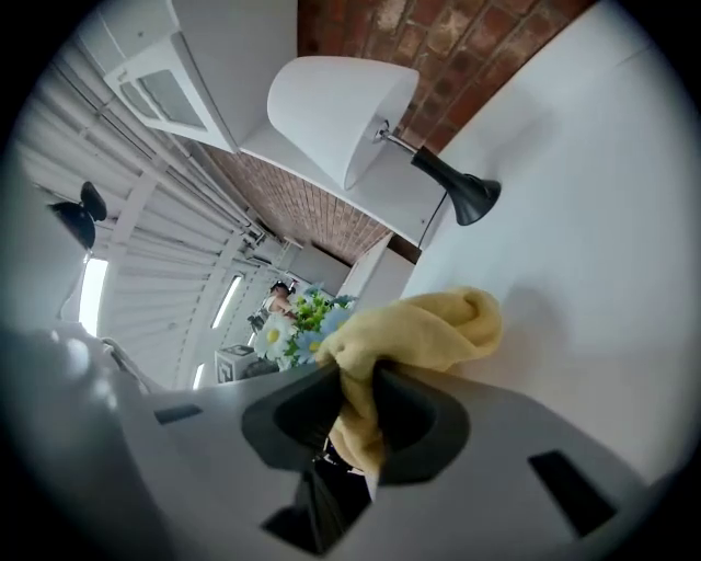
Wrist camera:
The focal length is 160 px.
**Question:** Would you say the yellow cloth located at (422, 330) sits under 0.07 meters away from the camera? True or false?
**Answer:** false

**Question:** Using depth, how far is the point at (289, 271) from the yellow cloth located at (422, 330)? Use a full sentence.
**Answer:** The straight-line distance between the point at (289, 271) and the yellow cloth located at (422, 330) is 2.50 meters.

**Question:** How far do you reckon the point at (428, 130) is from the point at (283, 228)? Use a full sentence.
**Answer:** The point at (428, 130) and the point at (283, 228) are 2.66 meters apart.

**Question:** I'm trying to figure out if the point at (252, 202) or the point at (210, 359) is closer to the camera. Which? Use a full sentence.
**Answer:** Between the point at (252, 202) and the point at (210, 359), the lens is nearest to the point at (252, 202).

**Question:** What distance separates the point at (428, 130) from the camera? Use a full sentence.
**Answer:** Looking through the camera, the point at (428, 130) is about 0.34 meters away.

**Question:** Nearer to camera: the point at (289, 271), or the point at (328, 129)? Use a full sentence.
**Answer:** Comparing the point at (289, 271) with the point at (328, 129), the nearer to the camera is the point at (328, 129).

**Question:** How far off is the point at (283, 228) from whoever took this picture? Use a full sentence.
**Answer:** Along the camera's viewing axis, the point at (283, 228) is 2.56 meters out.

